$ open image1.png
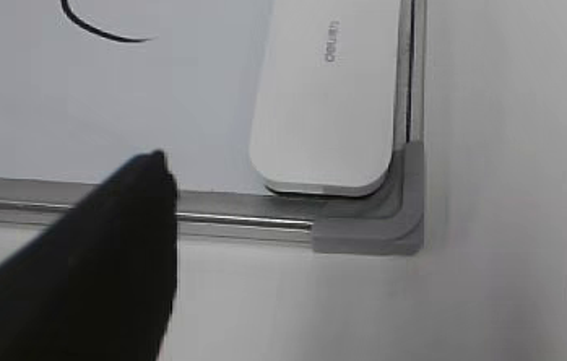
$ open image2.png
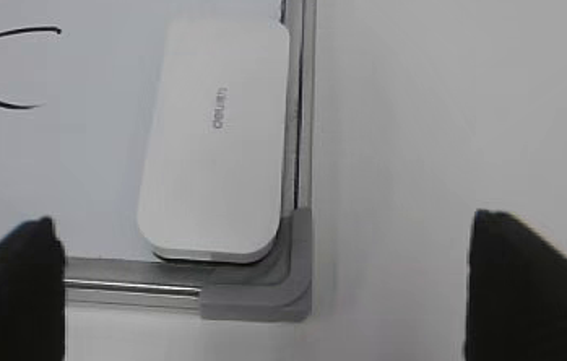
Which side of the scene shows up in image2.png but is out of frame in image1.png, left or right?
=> right
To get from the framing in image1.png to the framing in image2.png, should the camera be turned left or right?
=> right
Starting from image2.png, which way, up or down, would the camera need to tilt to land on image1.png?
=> down
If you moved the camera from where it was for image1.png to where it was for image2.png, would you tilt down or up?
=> up
